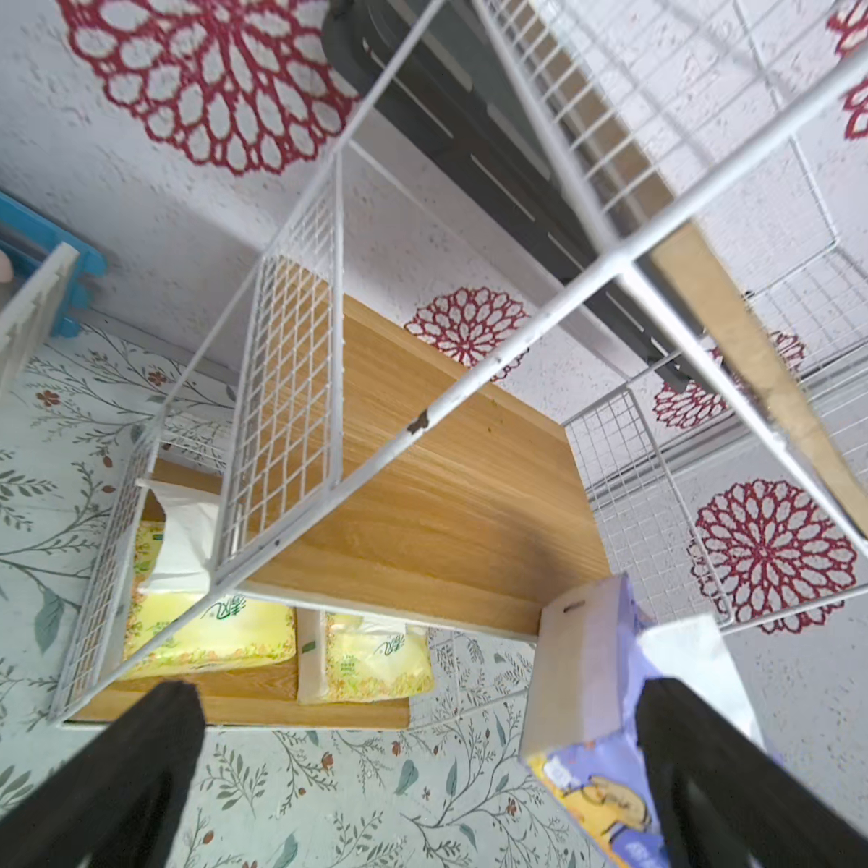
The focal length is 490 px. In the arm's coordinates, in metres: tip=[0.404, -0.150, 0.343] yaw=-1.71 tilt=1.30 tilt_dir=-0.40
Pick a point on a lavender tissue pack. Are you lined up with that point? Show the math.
Lavender tissue pack: pixel (603, 649)
Going straight down, the gripper lands at: (34, 831)
Error right in the image ≈ 0.141 m
Error up in the image ≈ 0.052 m
Image right, in the arm's axes = (cos(yaw), sin(yaw)) = (cos(-1.71), sin(-1.71)) = (-0.139, -0.990)
Image up, in the arm's axes = (-sin(yaw), cos(yaw)) = (0.990, -0.139)
Move = error right · image right + error up · image up = 0.141 · (-0.139, -0.990) + 0.052 · (0.990, -0.139) = (0.032, -0.147) m
Target = tip + move = (0.404, -0.150) + (0.032, -0.147) = (0.436, -0.297) m
Distance to move = √(0.032² + (-0.147)²) = 0.150 m
Lined up (within 0.02 m)? 0.150 ≥ 0.02, so no
